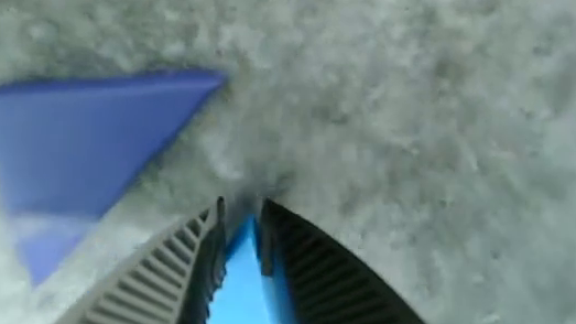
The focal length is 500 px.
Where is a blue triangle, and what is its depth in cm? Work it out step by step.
Position in the image: (69, 142)
Edges: (23, 84), (130, 181)
Span in the image = √((130 - 23)² + (181 - 84)²) = 144 px
Physical span ≈ 2.9 cm
Distance = focal length · physical span / span in the image = 500 · 2.9 / 144 = 10.1 cm
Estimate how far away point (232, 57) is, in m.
0.102
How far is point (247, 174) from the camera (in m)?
0.116
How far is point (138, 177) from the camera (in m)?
0.112
